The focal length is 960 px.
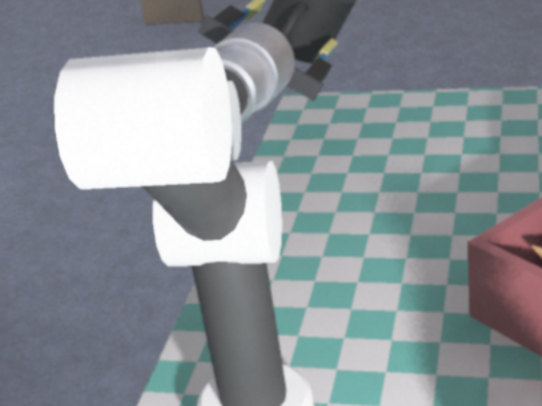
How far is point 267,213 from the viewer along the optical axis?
0.599m

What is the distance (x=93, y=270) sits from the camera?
2485mm

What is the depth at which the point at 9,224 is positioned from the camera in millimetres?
2750

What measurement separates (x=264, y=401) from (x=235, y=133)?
0.749 ft

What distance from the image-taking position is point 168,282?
239.6 cm

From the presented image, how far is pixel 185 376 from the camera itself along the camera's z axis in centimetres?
79.2

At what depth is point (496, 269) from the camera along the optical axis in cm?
76.1

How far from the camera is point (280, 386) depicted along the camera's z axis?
69.1cm

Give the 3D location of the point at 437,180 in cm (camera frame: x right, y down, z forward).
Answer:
(17.3, -2.3, 101.0)

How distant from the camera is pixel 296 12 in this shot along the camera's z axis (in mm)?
1010

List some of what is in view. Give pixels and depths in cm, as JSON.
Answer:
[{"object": "mug", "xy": [310, 8], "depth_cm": 103.0}]

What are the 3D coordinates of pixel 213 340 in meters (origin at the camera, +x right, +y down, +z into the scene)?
(-0.040, 0.095, 0.661)
